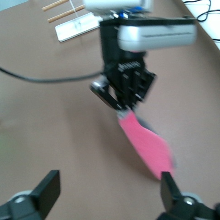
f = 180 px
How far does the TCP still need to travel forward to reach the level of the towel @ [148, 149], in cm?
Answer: 23.8
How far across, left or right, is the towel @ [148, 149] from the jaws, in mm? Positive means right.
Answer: 69
